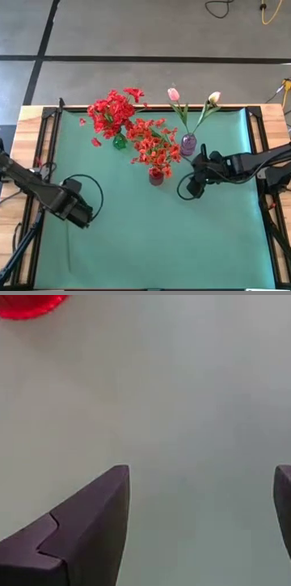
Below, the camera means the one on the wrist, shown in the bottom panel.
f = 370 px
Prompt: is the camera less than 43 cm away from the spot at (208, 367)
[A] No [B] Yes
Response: B

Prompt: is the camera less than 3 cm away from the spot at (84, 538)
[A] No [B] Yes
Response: A

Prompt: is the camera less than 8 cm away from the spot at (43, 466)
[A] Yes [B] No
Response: B

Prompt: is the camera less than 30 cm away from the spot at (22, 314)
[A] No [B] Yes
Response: B

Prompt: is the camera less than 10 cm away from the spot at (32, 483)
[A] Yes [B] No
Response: B

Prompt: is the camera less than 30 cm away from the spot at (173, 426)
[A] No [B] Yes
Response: B

